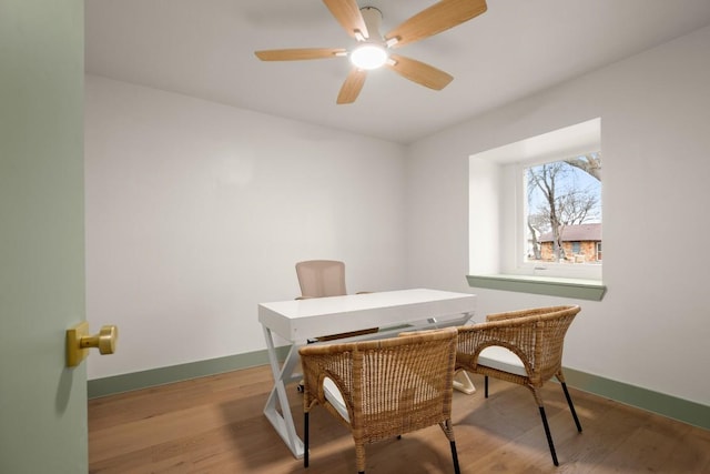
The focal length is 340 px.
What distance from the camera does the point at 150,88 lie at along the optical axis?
276 cm

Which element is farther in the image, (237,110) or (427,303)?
(237,110)

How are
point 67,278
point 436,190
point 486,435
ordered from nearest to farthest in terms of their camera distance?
point 67,278 → point 486,435 → point 436,190

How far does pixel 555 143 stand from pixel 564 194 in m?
0.53

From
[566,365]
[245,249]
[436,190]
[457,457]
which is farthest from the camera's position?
[436,190]

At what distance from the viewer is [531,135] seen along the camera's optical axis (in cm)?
290

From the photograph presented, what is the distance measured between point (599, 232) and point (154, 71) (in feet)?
12.2

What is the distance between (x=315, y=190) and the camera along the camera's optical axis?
357 centimetres

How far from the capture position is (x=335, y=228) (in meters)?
3.70

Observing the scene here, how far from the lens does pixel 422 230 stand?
4051 mm

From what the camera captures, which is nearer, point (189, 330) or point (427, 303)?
point (427, 303)

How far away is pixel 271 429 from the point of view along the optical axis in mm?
2049

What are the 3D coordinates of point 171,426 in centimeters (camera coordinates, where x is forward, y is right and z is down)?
(209, -112, 115)

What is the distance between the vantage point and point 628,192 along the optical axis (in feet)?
7.76

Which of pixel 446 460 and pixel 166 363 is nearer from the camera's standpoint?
pixel 446 460

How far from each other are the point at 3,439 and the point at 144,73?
2.87 metres

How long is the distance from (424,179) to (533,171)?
3.72 ft

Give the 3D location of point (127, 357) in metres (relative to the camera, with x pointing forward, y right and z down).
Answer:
(2.62, -1.74, 0.92)

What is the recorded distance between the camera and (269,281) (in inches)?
129

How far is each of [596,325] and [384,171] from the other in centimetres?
257

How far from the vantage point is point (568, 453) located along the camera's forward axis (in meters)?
1.78

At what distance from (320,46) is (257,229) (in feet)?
5.53

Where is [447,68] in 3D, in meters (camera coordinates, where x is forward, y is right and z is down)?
(2.49, 0.67, -1.22)
